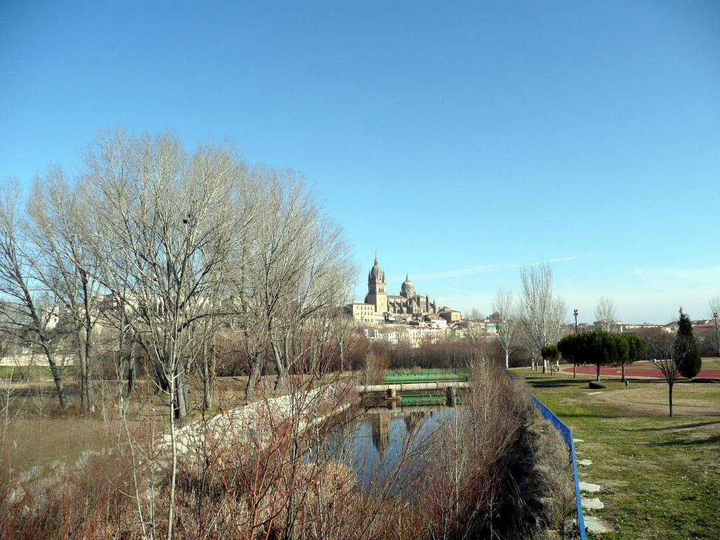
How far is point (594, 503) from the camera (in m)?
8.203
